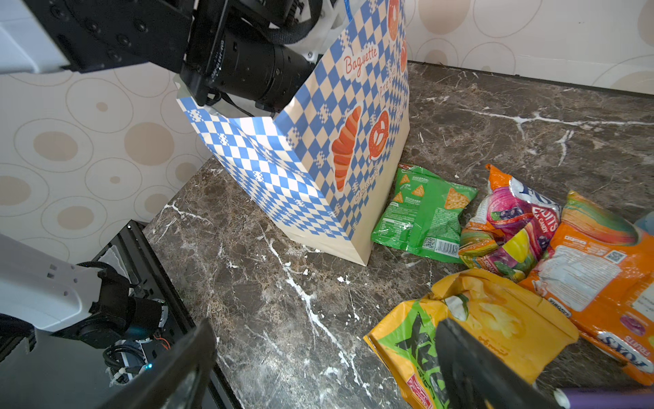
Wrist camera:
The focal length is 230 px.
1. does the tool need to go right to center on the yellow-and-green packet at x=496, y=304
Yes
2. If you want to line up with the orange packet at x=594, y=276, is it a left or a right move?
I'd say right.
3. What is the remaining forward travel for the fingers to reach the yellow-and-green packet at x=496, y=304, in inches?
About 4.5 inches along the axis.
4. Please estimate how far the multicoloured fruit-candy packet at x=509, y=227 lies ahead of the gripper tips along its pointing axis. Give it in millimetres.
About 179 millimetres.
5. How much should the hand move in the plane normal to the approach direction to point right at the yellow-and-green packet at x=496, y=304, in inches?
Aligning the claw with the yellow-and-green packet at x=496, y=304 in the end effector's frame takes 7.4 inches right and 4.7 inches down.
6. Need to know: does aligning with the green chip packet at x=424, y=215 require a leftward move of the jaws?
No
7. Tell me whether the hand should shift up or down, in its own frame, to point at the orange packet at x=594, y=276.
In the gripper frame, the vertical direction toward the orange packet at x=594, y=276 is down.
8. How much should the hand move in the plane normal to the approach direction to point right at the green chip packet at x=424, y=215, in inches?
To center the green chip packet at x=424, y=215 on the tool axis, the gripper moves 5.6 inches right and 3.0 inches down.
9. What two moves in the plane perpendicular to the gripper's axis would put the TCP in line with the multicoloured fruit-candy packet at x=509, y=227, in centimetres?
Move the gripper 23.3 centimetres right and 6.8 centimetres down.
